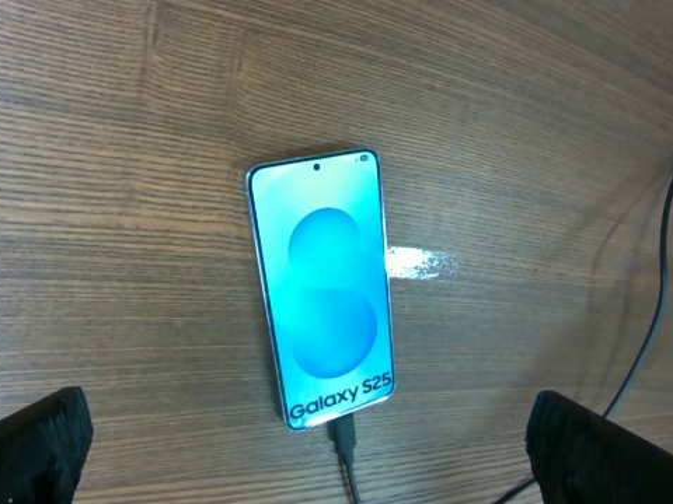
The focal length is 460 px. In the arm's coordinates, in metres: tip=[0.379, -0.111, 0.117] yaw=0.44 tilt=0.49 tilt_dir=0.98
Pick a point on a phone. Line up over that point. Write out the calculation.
Phone: pixel (317, 195)
Where the gripper would land: (195, 270)
Offset right in the picture ≈ 0.058 m
Offset up in the picture ≈ 0.034 m
Picture right, in the arm's axes = (cos(yaw), sin(yaw)) = (cos(0.44), sin(0.44)) = (0.905, 0.426)
Picture up, in the arm's axes = (-sin(yaw), cos(yaw)) = (-0.426, 0.905)
Move = offset right * picture right + offset up * picture up = 0.058 * (0.905, 0.426) + 0.034 * (-0.426, 0.905) = (0.038, 0.055) m
Target = tip + move = (0.379, -0.111) + (0.038, 0.055) = (0.417, -0.056) m
Length of the move = sqrt(0.038^2 + 0.055^2) = 0.067 m
Lined up already (within 0.02 m)? 0.067 >= 0.02, so no
